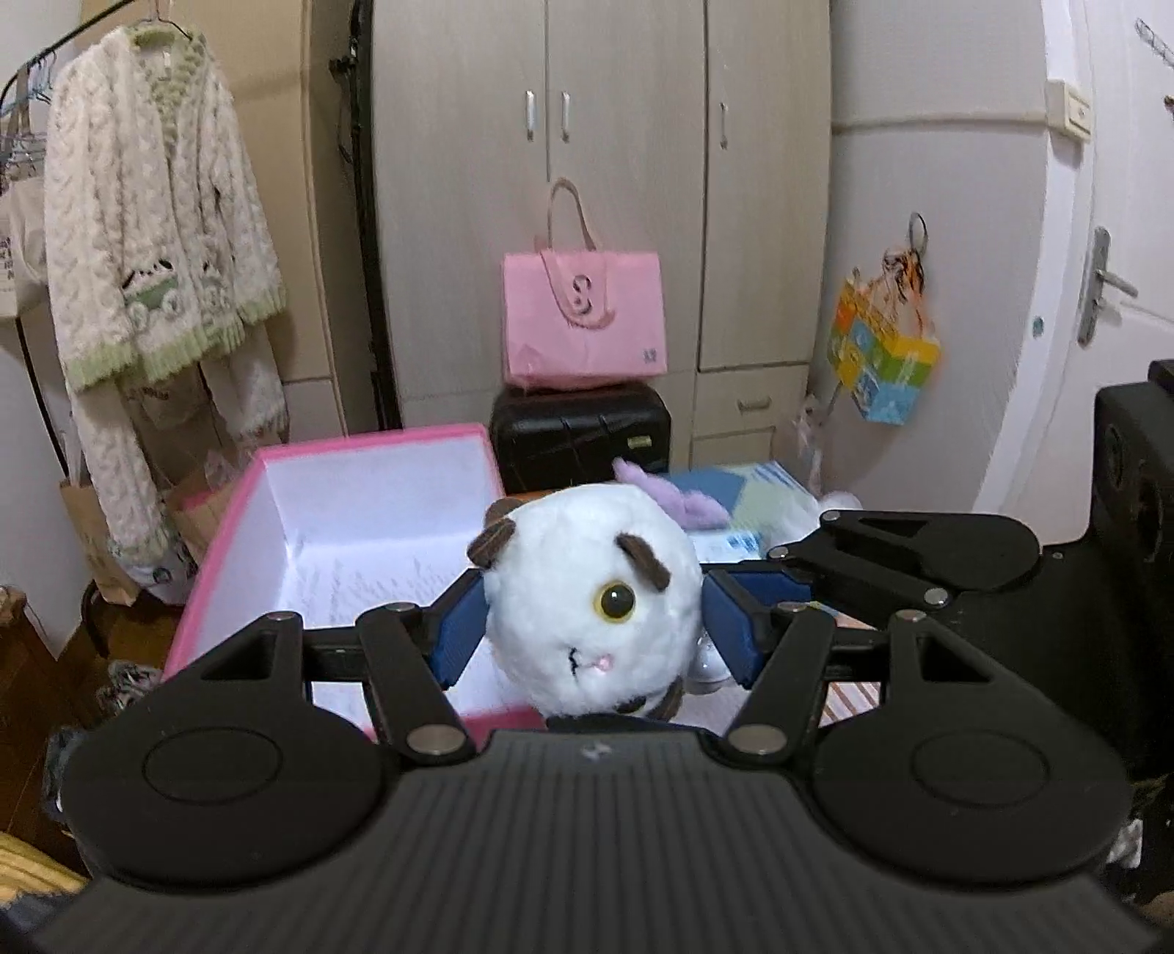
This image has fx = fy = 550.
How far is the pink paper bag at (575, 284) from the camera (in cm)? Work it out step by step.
Physical span: about 30.8 cm
Edge pixels: (504, 285), (660, 283)
Apparent span = sqrt((660 - 504)^2 + (285 - 283)^2) = 156 px
Depth = focal length * physical span / apparent span = 550 * 30.8 / 156 = 108.6 cm
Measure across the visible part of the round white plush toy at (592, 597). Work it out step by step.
Physical span: about 6.2 cm
Edge pixels: (568, 488), (617, 709)
Apparent span = sqrt((617 - 568)^2 + (709 - 488)^2) = 226 px
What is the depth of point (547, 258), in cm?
102.4
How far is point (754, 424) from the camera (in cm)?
141.5
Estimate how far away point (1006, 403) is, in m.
0.734
